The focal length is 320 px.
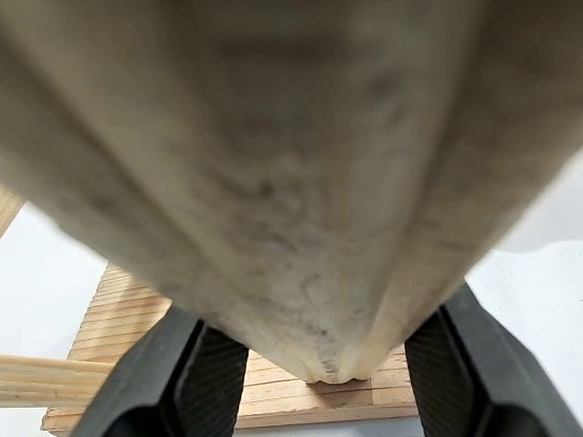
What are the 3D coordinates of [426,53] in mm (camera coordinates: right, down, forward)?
(13, -16, 32)

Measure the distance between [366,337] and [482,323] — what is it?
0.96 inches

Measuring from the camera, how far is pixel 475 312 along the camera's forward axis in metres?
0.06

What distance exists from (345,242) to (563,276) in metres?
0.21

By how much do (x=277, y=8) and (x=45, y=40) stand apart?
0.02 metres

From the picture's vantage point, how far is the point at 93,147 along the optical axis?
40 millimetres

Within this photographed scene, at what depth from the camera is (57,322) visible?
275mm

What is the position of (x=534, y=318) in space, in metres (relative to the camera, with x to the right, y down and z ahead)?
(0.141, 0.058, 0.173)

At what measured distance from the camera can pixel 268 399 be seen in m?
0.14

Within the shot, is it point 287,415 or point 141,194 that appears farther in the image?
point 287,415

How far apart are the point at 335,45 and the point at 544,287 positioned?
8.65 inches

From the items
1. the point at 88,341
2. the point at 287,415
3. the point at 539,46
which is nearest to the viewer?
the point at 539,46

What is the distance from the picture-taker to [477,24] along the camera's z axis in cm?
3.0

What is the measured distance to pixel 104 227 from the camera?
4.8 centimetres

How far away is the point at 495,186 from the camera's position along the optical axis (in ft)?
0.13

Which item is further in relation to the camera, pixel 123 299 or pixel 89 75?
pixel 123 299

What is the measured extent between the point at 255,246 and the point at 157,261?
0.02 metres

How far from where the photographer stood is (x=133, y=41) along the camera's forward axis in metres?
0.03

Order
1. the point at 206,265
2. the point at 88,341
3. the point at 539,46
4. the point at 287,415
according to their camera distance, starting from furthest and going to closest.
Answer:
1. the point at 88,341
2. the point at 287,415
3. the point at 206,265
4. the point at 539,46

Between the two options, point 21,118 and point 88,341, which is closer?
point 21,118

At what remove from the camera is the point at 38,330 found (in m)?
0.28

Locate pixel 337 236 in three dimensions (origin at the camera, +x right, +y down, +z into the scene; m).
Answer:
(0.007, 0.003, 0.046)
